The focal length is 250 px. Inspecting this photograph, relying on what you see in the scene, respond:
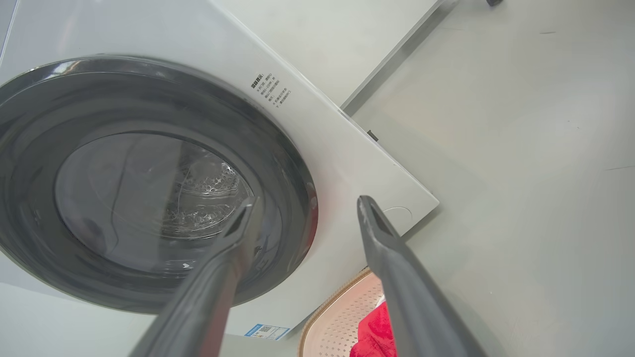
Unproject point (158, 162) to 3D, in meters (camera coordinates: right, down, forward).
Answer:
(-0.239, -0.022, 0.365)

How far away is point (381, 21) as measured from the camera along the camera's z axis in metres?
0.797

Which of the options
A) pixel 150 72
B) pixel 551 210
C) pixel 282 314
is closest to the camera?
pixel 150 72

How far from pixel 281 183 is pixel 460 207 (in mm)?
376

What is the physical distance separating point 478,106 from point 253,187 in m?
0.552

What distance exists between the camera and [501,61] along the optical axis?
572mm

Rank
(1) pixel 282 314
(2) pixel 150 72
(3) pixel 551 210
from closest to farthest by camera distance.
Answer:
(2) pixel 150 72 → (3) pixel 551 210 → (1) pixel 282 314

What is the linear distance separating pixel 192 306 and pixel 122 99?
0.959ft

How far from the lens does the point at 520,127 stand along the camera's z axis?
471 millimetres

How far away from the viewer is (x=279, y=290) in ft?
1.725

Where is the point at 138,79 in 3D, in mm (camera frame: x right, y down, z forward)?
(-184, -101, 246)

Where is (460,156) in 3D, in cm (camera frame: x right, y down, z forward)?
(32.6, -4.6, 54.3)

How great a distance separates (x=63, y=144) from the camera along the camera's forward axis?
0.920 feet

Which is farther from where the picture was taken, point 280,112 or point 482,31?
point 482,31

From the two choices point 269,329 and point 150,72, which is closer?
point 150,72

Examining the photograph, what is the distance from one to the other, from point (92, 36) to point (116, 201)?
252mm

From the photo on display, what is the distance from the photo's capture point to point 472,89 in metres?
0.603

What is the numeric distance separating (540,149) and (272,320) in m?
0.673

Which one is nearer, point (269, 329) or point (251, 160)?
point (251, 160)

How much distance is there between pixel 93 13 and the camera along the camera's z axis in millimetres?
231

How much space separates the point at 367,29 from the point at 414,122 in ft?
1.195

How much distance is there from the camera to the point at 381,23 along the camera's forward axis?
2.631 feet

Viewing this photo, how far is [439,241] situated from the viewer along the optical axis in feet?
1.612
